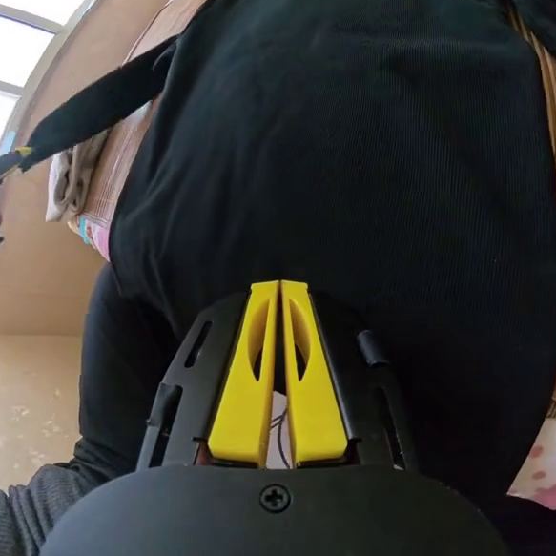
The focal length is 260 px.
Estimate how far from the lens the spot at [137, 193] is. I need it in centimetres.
The camera is 38.1 cm from the spot at [137, 193].
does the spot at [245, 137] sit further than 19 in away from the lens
Nope.
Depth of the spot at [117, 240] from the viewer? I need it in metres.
Around 0.393 m.
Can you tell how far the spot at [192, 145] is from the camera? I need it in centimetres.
The depth is 31.4 cm.
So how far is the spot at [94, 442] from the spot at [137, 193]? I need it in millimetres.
418 mm
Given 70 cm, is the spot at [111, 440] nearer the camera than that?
Yep.
